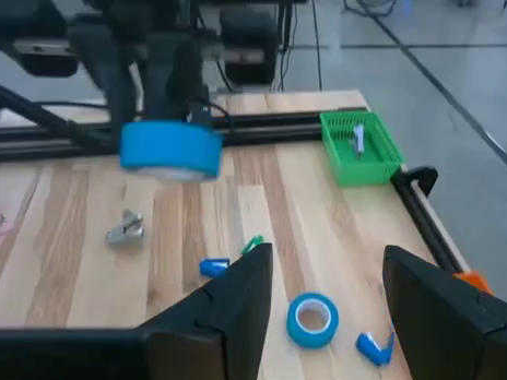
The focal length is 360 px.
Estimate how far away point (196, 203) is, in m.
0.558
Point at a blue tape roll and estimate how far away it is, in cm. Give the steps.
Position in the image: (310, 339)
Opposite edges: (312, 293), (312, 347)
Span in pixels = 347 - 293 = 54 px
Actual span ≈ 6.3 cm
Depth = focal length * actual span / span in pixels = 360 * 6.3 / 54 = 42.0 cm
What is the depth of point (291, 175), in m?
0.623
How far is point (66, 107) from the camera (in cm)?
69.0
